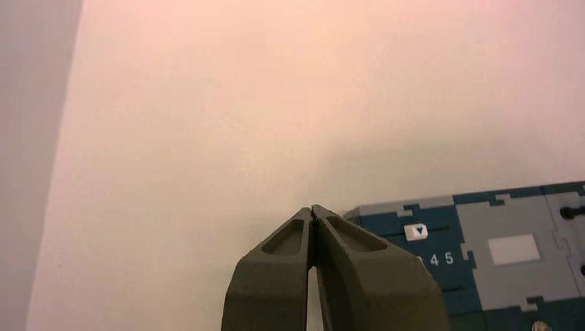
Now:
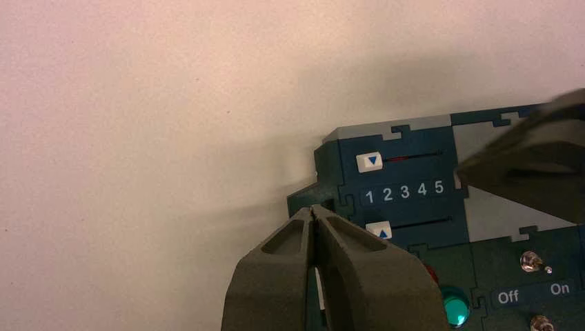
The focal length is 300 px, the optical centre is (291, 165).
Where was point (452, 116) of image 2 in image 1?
[454, 196]
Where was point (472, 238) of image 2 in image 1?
[484, 307]
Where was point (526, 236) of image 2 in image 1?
[534, 306]
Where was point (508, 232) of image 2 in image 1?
[516, 301]
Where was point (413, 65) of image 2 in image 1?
[423, 151]
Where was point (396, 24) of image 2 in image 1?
[407, 119]
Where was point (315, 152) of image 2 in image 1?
hidden
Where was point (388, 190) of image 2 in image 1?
hidden
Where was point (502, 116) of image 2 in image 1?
[496, 197]
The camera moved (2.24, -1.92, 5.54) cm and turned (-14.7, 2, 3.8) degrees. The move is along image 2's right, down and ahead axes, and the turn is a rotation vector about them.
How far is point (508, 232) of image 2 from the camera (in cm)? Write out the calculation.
Match in image 1: (516, 301)
Lens distortion: small
With the camera's turn undone = (516, 301) rotated by (14.7, -2, -3.8) degrees = (491, 201)
Parallax in y = 201 - 232 = -31 px
Pixels from centre = 201 - 165 = 36 px
Depth = (focal length · move down - pixels from centre · move ahead) / parallax = (300 · (-1.92) - 36 · 5.54) / (-31) = (-576 - 199.44) / (-31) = -775.44 / (-31) = 25.0 cm
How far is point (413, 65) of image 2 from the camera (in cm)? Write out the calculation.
Match in image 1: (423, 151)
Lens distortion: small
With the camera's turn undone = (423, 151) rotated by (14.7, -2, -3.8) degrees = (413, 63)
Parallax in y = 63 - 65 = -2 px, too small to triangulate
Estimated depth ≈ 35.2 cm
